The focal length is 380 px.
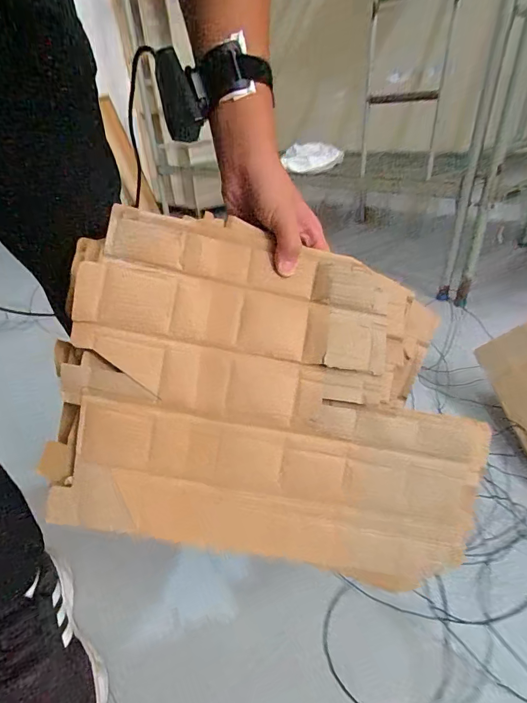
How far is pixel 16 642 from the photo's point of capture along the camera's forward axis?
445 mm

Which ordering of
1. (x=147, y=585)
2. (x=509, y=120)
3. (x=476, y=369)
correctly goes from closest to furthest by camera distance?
(x=147, y=585)
(x=476, y=369)
(x=509, y=120)

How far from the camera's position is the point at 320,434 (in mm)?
357

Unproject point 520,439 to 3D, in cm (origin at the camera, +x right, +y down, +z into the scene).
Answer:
(50.6, 17.7, 74.4)

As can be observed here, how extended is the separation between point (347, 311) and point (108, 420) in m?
0.247

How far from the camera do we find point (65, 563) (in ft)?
2.018

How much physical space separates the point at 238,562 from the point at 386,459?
0.390 meters

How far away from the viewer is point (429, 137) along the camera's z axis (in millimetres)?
1508

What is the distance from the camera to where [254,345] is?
35.7 centimetres

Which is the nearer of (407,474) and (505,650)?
(407,474)

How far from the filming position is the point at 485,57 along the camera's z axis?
117.3 centimetres

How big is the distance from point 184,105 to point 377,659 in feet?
2.319

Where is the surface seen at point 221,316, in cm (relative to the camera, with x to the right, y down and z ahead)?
(-3.9, -3.0, 35.8)

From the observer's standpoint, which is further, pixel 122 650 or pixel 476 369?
pixel 476 369

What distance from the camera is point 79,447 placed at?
13.80 inches

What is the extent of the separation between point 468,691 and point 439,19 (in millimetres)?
2406

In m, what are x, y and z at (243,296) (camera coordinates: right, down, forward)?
(-0.020, -0.049, 0.366)

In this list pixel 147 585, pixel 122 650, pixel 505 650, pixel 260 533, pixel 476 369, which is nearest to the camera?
pixel 260 533

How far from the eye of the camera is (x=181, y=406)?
0.342m

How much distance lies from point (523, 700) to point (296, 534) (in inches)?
15.93

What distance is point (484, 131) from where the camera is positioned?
1.214 m

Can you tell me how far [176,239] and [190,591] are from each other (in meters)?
0.534

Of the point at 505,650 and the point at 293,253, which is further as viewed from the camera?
the point at 505,650
